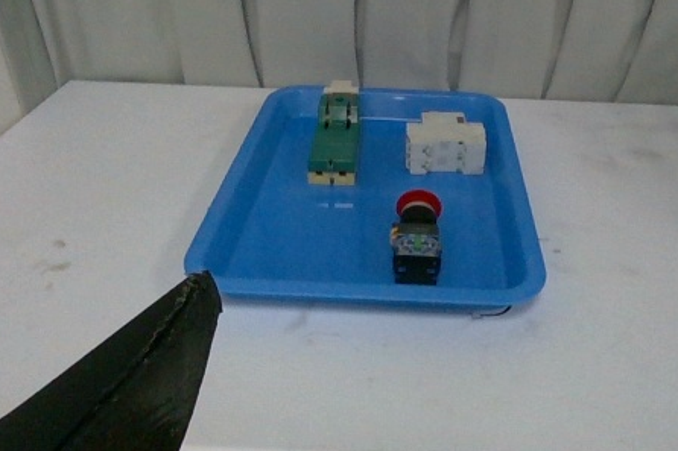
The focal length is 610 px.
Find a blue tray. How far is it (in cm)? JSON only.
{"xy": [280, 236], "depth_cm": 51.1}
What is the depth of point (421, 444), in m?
0.356
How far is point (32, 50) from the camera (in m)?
0.697
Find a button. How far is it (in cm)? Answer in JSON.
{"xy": [415, 236], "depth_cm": 46.6}
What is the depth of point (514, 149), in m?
0.587
